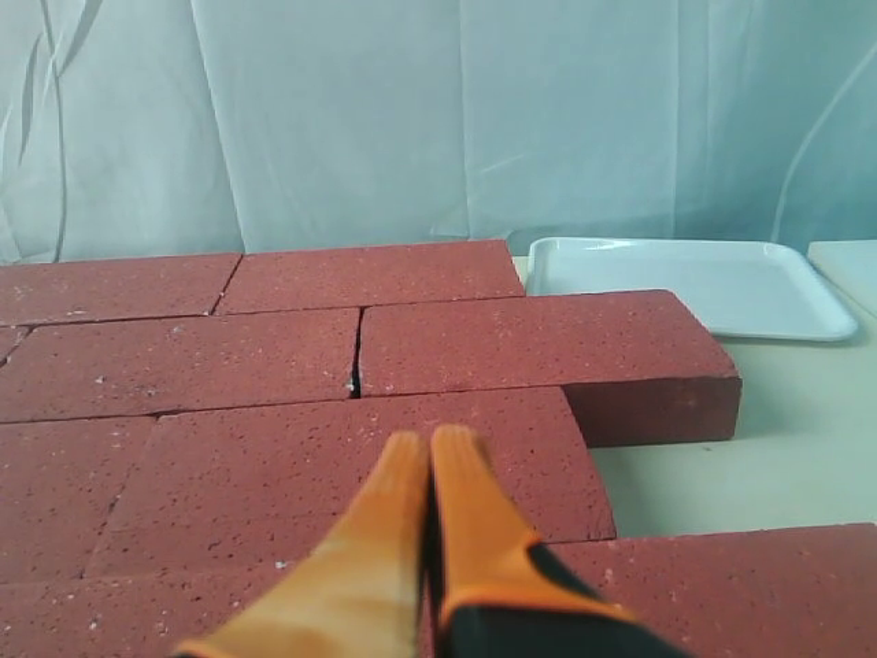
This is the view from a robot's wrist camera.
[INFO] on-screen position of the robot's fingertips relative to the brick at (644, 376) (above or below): below
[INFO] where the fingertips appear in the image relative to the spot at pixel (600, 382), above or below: below
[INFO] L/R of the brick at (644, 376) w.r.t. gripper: right
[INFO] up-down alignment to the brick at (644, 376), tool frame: 11.7 cm down
